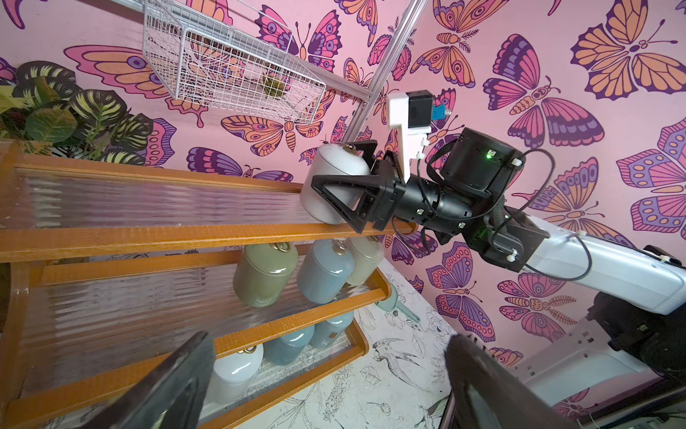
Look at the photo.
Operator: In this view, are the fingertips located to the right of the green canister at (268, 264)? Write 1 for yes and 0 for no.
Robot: 1
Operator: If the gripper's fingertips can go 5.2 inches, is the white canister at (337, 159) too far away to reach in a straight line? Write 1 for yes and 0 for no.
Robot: 1
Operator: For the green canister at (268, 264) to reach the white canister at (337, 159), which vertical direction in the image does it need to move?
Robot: up
